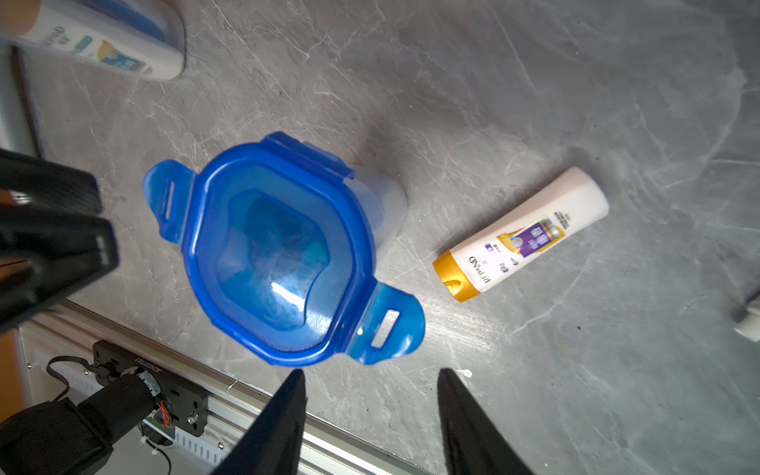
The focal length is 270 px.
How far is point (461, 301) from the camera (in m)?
0.222
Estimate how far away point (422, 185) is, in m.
0.228
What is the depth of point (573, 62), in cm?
18.5
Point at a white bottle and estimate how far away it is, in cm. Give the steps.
Position in the image: (571, 203)
Edge pixels: (507, 214), (536, 257)
Apparent span = √((536 - 507)² + (257 - 214)²) = 52 px
True span ≈ 3.6 cm
Depth = focal length · true span / apparent span = 270 · 3.6 / 52 = 18.7 cm
